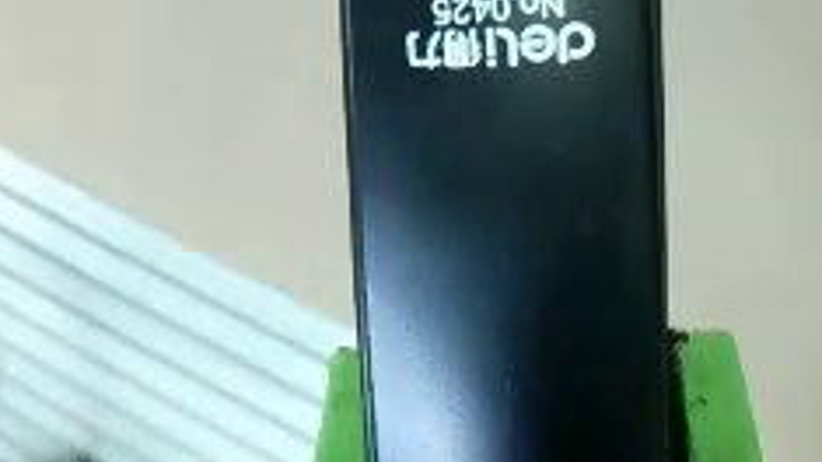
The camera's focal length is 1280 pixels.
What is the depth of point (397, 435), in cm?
11.3
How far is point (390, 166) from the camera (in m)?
0.112
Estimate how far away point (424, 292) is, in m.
0.112
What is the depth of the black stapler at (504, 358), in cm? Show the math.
Physical span ≈ 2.7 cm
Edge pixels: (366, 364), (670, 353)
Span in the image = √((670 - 366)² + (364 - 353)²) = 304 px
Depth = focal length × physical span / span in the image = 1280 × 2.7 / 304 = 11.4 cm
